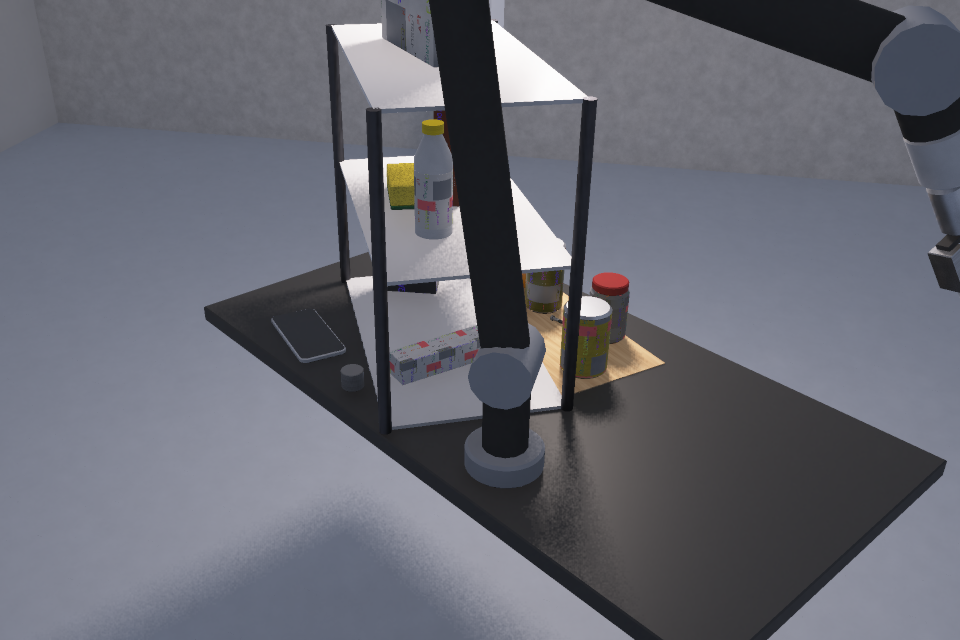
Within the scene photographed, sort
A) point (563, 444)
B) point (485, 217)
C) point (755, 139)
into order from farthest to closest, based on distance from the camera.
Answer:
point (755, 139), point (563, 444), point (485, 217)

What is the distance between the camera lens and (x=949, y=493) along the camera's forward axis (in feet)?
7.922

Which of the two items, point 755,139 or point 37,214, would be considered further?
point 755,139

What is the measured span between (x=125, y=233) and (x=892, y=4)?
3375mm

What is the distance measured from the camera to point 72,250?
11.853 feet

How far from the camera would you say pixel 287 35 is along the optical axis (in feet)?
15.034

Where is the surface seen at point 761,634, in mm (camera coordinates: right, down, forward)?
(305, 341, 1016)

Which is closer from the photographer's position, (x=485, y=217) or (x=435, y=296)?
(x=485, y=217)

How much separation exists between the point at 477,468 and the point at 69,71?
4.486m

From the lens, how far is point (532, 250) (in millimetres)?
1305

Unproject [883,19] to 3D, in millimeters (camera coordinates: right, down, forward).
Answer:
(361, -269, 841)

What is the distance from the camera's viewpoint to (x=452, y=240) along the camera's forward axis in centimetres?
133.0

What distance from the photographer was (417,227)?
133.7cm

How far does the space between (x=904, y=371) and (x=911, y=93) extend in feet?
7.658

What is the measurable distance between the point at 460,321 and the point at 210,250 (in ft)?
7.530

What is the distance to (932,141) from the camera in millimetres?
875

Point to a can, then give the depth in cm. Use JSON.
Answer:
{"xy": [590, 337], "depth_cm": 140.9}

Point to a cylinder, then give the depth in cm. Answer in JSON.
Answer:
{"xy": [352, 377], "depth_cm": 139.6}

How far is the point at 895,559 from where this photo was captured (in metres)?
2.198
